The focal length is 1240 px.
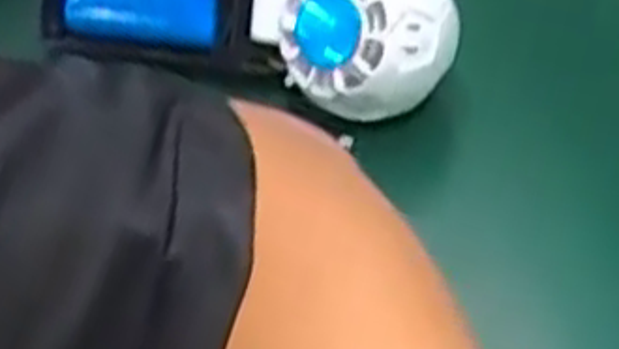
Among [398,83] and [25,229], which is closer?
[25,229]

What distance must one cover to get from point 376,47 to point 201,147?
4.92 inches

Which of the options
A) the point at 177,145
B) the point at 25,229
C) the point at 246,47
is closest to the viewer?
the point at 25,229

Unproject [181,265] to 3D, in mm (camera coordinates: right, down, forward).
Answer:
(-32, 23, 308)

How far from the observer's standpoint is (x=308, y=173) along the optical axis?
0.342 m

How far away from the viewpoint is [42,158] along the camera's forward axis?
28.7 centimetres

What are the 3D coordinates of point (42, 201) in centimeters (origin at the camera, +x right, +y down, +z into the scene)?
(-6.2, 0.6, 28.6)

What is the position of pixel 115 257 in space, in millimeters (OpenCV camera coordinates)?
(-47, 20, 299)

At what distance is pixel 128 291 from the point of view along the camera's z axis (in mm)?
303

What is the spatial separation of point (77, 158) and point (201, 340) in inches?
2.19

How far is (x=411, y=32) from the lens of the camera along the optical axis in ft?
1.412

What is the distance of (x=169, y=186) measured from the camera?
30.9cm

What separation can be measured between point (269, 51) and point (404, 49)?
63 mm

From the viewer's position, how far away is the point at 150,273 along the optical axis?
0.998 ft

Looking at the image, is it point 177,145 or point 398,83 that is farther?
point 398,83

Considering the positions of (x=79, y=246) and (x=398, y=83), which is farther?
(x=398, y=83)

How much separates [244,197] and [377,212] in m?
0.036

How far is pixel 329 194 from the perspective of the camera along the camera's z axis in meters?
0.333

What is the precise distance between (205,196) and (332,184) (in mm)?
41

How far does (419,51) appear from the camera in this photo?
444 millimetres

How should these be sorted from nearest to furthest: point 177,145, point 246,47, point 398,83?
point 177,145 → point 398,83 → point 246,47

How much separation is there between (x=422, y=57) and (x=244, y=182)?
13.7 cm

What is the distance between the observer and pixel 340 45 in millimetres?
437
